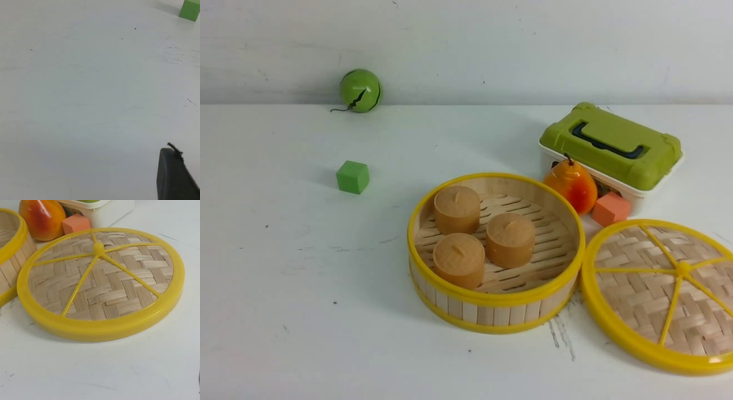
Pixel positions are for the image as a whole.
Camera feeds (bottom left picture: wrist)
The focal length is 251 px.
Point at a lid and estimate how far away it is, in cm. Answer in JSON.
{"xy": [102, 283], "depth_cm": 29.9}
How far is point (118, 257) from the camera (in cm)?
32.6
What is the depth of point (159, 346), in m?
0.269
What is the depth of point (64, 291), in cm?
30.1
